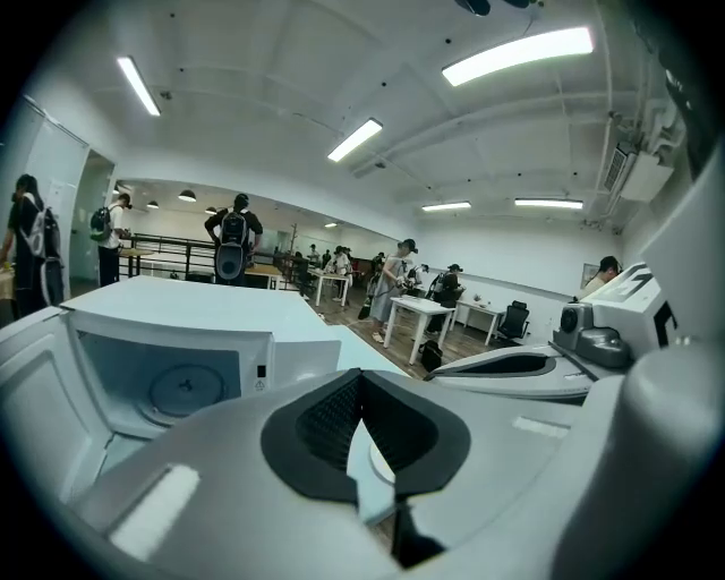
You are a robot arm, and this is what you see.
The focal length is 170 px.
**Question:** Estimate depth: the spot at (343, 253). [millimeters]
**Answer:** Close to 4378mm.

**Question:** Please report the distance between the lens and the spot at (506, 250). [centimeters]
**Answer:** Around 349.9cm.

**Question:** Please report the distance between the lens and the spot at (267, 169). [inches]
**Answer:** It's about 109.1in away.

